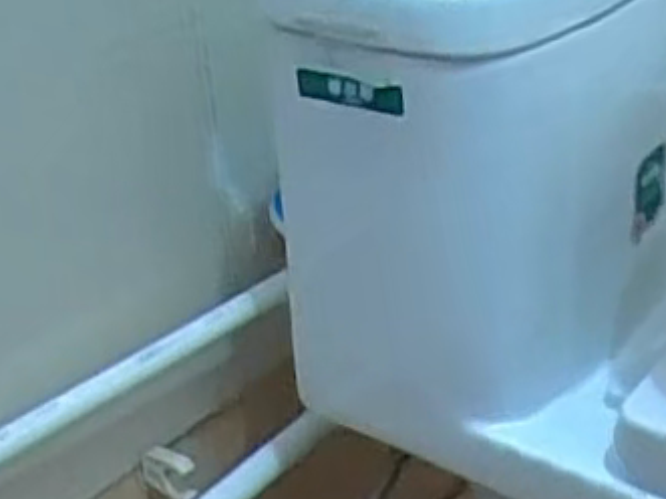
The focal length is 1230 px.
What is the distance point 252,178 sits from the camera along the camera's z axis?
0.869 metres

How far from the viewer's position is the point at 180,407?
941 millimetres

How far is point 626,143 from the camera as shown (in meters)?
0.782

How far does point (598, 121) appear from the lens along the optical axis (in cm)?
75.0

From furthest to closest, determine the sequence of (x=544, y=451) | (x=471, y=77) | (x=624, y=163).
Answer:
(x=624, y=163), (x=544, y=451), (x=471, y=77)

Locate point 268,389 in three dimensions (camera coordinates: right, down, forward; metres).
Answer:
(-0.049, 0.108, 0.957)

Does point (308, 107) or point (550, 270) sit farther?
point (550, 270)

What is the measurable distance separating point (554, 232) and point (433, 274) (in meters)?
0.086

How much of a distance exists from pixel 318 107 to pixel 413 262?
6.29 inches

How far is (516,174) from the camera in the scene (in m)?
0.751

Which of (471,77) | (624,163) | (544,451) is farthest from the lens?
(624,163)

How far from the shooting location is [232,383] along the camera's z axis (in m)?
0.936

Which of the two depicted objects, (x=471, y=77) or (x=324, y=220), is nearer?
(x=471, y=77)

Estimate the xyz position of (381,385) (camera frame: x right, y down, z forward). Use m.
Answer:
(0.037, 0.102, 0.923)

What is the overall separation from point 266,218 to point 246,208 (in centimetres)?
1.7

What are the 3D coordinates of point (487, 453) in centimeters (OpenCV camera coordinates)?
(9.5, 12.5, 74.5)

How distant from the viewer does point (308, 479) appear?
94.2cm

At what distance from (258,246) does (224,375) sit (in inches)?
4.02

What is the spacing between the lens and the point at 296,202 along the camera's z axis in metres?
0.804

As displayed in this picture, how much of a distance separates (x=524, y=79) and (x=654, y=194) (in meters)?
0.188

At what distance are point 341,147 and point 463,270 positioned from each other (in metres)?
0.148

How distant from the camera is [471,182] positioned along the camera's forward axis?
0.749 metres

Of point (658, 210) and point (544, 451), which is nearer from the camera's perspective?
point (544, 451)
